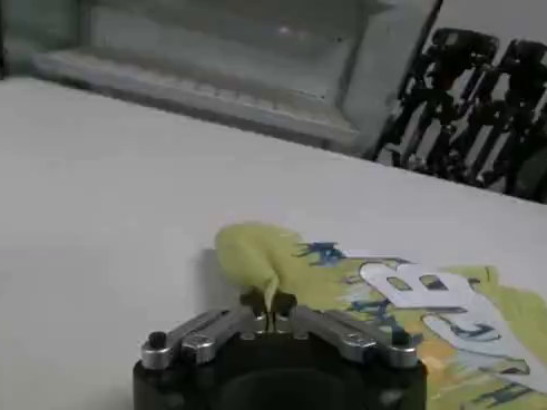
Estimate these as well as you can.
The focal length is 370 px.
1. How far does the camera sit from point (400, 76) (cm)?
91.5
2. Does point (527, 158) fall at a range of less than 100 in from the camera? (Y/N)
Y
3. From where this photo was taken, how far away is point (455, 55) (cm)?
111.4
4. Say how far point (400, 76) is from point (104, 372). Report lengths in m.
0.925
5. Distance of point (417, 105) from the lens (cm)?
124.8
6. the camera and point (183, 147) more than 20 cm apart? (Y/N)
Y
